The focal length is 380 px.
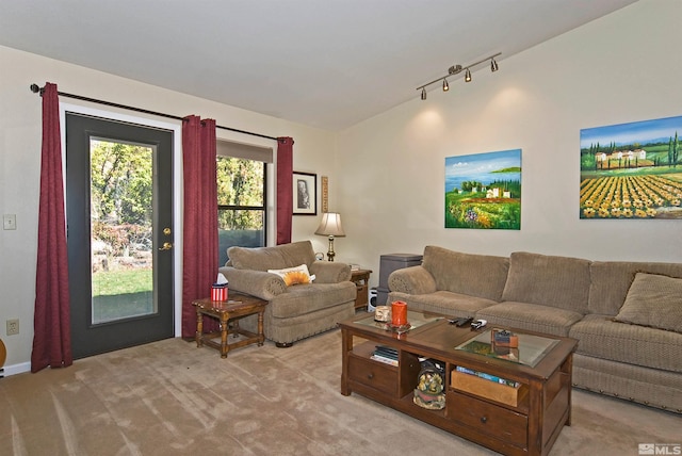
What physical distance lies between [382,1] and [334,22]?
399 millimetres

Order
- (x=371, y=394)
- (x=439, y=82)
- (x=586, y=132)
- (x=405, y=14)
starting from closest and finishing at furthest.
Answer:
(x=371, y=394) → (x=405, y=14) → (x=586, y=132) → (x=439, y=82)

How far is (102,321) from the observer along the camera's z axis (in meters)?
3.39

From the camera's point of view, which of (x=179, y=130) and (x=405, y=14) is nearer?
(x=405, y=14)

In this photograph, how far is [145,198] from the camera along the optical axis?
3.65m

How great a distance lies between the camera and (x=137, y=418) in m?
2.26

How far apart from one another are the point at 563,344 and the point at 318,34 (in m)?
2.78

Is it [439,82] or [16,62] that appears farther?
[439,82]

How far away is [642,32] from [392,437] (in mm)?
3724

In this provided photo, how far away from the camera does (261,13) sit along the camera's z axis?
2.70 m

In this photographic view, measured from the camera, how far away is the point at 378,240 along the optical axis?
514cm

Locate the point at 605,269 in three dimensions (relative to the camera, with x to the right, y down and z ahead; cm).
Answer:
(219, 34, 318)

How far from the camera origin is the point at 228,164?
4348 mm

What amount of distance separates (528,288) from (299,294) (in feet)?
6.83

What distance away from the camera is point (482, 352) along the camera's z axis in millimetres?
2053

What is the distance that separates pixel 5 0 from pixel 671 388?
465 centimetres

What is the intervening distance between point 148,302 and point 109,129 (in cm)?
162

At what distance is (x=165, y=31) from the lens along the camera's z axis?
2.78 meters

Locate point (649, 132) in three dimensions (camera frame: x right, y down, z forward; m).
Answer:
(2.56, -0.79, 3.19)

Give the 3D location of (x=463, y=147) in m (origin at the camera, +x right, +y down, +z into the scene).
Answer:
(1.37, -0.90, 4.31)

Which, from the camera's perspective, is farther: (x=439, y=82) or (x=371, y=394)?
(x=439, y=82)

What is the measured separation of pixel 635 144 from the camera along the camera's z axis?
3.25 m

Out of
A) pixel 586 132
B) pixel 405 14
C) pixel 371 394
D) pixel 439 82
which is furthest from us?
pixel 439 82
